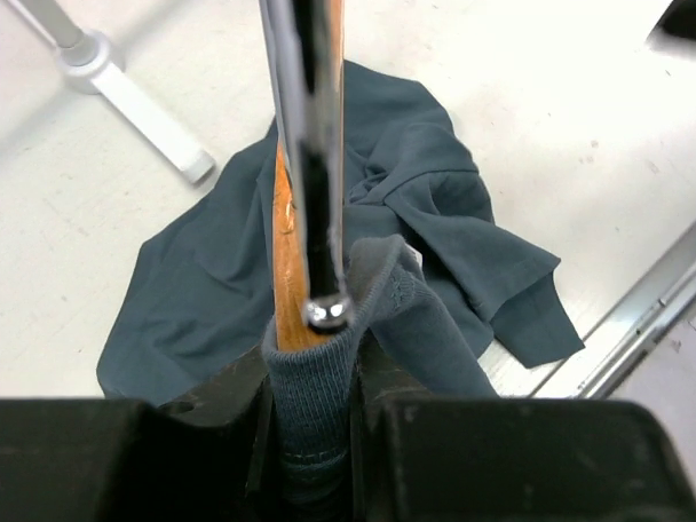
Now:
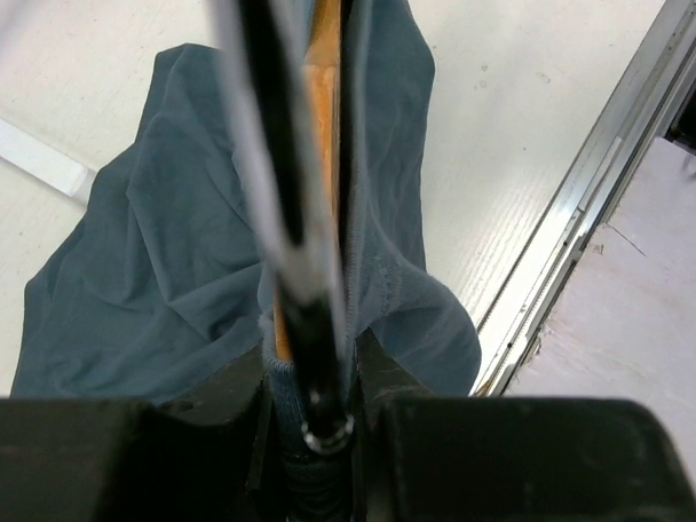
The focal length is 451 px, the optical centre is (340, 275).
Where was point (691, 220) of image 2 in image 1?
out of view
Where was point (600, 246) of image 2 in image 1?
[677, 343]
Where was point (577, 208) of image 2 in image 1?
[658, 301]
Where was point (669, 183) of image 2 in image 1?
out of view
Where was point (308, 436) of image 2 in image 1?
moved
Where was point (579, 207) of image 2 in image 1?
[660, 300]
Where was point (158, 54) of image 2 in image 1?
hidden
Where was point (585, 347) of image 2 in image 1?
hidden
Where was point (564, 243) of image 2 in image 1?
[637, 331]
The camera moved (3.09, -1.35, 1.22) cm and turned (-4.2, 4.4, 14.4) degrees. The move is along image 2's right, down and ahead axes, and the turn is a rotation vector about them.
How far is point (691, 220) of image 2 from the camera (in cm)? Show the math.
Match in image 1: out of view, so can't triangulate
Depth by eye ≈ 37.0 cm
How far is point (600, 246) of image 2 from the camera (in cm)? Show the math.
Match in image 1: (677, 343)
Lens distortion: small
With the camera's turn undone = (677, 343) rotated by (4.2, -4.4, -14.4) degrees = (628, 230)
Parallax in x = 628 − 600 = 28 px
Pixels from centre = 628 − 340 = 288 px
Depth = (focal length × move right − pixels from centre × move ahead) ÷ parallax = (451 × 3.09 − 288 × 1.22) ÷ 28 = (1393.59 − 351.36) ÷ 28 = 1042.23 ÷ 28 = 37.2 cm
